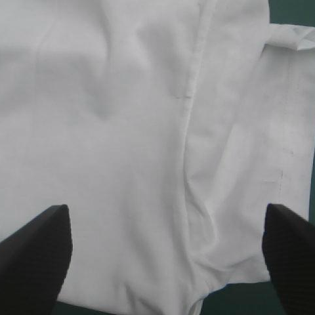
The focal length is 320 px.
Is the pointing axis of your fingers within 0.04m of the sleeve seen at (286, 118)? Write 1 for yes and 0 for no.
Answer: 0
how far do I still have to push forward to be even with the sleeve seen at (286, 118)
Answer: Around 0.108m forward.
